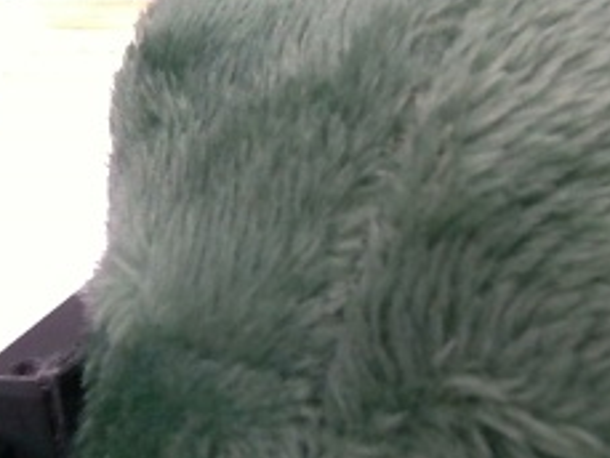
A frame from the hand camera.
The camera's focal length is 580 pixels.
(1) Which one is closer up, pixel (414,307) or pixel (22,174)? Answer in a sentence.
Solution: Pixel (414,307) is in front.
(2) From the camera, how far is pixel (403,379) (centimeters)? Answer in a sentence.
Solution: Pixel (403,379) sits about 5.2 cm away.
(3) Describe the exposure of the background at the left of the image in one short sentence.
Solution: The background at the left is overexposed and mostly washed out to white.
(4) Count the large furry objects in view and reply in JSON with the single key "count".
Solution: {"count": 1}
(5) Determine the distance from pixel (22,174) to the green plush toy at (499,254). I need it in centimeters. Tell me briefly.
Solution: Best guess: 29.1 cm.
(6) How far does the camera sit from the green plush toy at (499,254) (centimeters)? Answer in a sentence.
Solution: Its depth is about 5.0 cm.
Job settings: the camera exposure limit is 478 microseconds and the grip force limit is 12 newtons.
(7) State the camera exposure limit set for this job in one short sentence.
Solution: The camera exposure limit is 478 microseconds.
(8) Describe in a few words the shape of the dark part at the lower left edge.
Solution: Angular, with straight edges
